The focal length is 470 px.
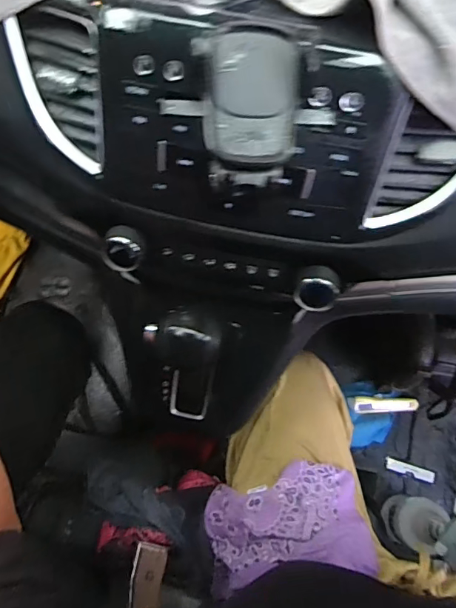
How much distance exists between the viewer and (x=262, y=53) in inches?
10.89

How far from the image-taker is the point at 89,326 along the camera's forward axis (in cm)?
100.7

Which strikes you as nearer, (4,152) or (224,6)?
(224,6)

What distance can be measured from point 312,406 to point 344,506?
5.13 inches

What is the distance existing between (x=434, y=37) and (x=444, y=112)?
5.0cm

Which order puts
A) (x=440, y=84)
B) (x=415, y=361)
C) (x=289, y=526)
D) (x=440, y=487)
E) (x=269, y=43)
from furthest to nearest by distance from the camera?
(x=440, y=487) > (x=415, y=361) > (x=289, y=526) > (x=440, y=84) > (x=269, y=43)

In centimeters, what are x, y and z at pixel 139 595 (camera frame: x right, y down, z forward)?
(-13.3, 43.8, 70.1)

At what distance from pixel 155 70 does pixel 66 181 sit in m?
0.140

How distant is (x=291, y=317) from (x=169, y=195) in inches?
7.20

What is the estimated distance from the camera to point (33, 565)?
782mm

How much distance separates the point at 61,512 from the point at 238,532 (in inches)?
16.20

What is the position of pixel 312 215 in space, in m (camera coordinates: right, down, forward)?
(0.070, -0.074, 0.391)

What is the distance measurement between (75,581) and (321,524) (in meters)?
0.518

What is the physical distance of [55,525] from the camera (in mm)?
828

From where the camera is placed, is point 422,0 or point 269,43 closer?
point 269,43

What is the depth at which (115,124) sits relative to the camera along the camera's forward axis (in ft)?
1.242

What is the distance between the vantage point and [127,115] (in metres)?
0.369

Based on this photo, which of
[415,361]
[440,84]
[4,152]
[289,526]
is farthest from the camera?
[415,361]

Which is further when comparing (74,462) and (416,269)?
(74,462)

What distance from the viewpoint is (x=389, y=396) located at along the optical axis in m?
0.963

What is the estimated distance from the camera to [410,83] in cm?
32.5

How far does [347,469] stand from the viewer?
624 mm

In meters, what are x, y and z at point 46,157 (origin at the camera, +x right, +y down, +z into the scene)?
(-0.165, -0.133, 0.422)
